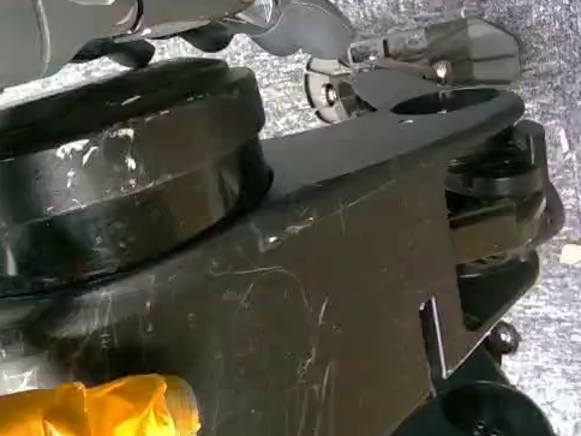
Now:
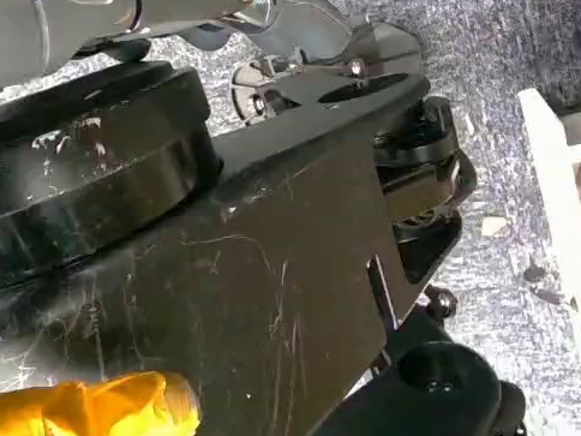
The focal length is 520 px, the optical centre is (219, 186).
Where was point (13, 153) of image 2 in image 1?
[36, 159]
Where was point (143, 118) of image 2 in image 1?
[183, 131]
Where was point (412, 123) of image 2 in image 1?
[497, 147]
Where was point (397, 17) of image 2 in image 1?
[497, 14]
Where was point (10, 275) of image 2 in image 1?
[26, 284]
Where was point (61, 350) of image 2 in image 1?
[67, 374]
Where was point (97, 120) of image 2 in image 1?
[130, 132]
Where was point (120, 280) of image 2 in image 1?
[138, 307]
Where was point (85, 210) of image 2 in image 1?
[109, 227]
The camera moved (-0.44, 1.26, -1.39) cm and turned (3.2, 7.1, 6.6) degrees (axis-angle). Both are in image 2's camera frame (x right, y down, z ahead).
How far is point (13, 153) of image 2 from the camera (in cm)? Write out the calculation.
In image 1: (36, 159)
Lens distortion: small
Corrected for the turn = (36, 159) rotated by (-3.2, -7.1, -6.6) degrees = (-40, 214)
Shift in y = 214 - 153 = 61 px
Pixels from centre = 214 - 186 = 28 px
Depth = (focal length * move down - pixels from centre * move ahead) / shift = (520 * 1.26 - 28 * (-1.39)) / 61 = (655.2 - (-38.92)) / 61 = 694.12 / 61 = 11.4 cm
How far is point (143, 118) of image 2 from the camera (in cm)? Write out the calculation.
In image 1: (183, 131)
Lens distortion: small
Corrected for the turn = (183, 131) rotated by (-3.2, -7.1, -6.6) degrees = (113, 168)
Shift in y = 168 - 118 = 50 px
Pixels from centre = 168 - 186 = -18 px
Depth = (focal length * move down - pixels from centre * move ahead) / shift = (520 * 1.26 - (-18) * (-1.39)) / 50 = (655.2 - 25.02) / 50 = 630.18 / 50 = 12.6 cm
